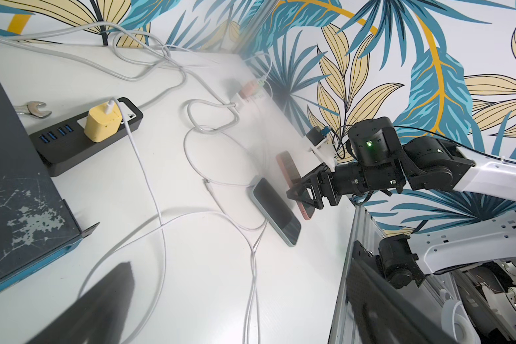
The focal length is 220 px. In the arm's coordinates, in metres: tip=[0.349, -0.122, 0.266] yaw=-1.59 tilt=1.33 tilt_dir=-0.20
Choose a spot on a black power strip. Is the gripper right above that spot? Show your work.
Black power strip: pixel (64, 147)
Going straight down, the gripper lands at: (100, 341)
Gap right in the image ~ -0.123 m
Gap up in the image ~ 0.172 m
Image right, in the arm's axes = (cos(yaw), sin(yaw)) = (cos(-1.59), sin(-1.59)) = (-0.019, -1.000)
Image up, in the arm's axes = (-sin(yaw), cos(yaw)) = (1.000, -0.019)
Move = gap right * image right + gap up * image up = -0.123 * (-0.019, -1.000) + 0.172 * (1.000, -0.019) = (0.174, 0.120) m
Target = tip + move = (0.349, -0.122) + (0.174, 0.120) = (0.523, -0.002) m
Length of the move = sqrt(0.174**2 + 0.120**2) = 0.211 m
Lined up (within 0.02 m)? 0.211 >= 0.02, so no
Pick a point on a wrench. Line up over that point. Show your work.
Wrench: pixel (29, 108)
Going straight down, the gripper lands at: (100, 341)
Gap right in the image ~ -0.189 m
Gap up in the image ~ 0.222 m
Image right, in the arm's axes = (cos(yaw), sin(yaw)) = (cos(-1.59), sin(-1.59)) = (-0.019, -1.000)
Image up, in the arm's axes = (-sin(yaw), cos(yaw)) = (1.000, -0.019)
Move = gap right * image right + gap up * image up = -0.189 * (-0.019, -1.000) + 0.222 * (1.000, -0.019) = (0.226, 0.185) m
Target = tip + move = (0.349, -0.122) + (0.226, 0.185) = (0.575, 0.063) m
Length of the move = sqrt(0.226**2 + 0.185**2) = 0.292 m
Lined up before the move (within 0.02 m)? 0.292 >= 0.02, so no
